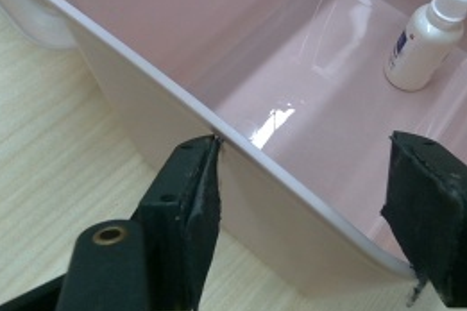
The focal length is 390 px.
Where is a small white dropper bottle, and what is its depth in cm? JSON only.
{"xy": [430, 34], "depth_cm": 21.8}
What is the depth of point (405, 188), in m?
0.09
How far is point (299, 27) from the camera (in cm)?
27.6
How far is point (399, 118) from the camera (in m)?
0.25
